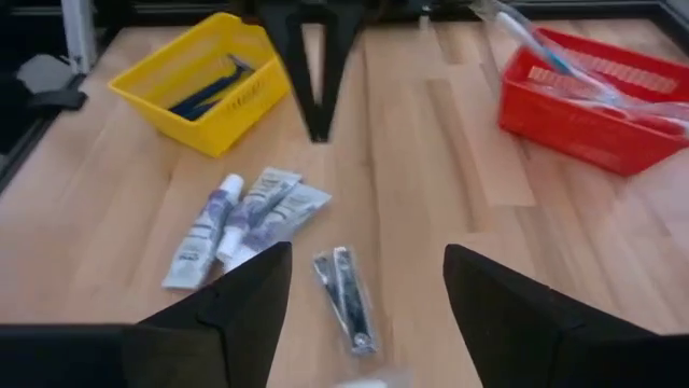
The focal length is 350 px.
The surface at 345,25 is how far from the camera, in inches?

Looks like 5.6 inches.

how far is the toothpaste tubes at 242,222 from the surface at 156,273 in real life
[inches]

3.0 inches

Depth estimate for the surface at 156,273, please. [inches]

I'd estimate 10.2 inches.

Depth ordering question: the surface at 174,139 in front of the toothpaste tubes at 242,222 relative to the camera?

No.

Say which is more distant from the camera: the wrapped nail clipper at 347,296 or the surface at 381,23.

The farther one is the surface at 381,23.

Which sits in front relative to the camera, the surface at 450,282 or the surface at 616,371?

Going with the surface at 616,371.

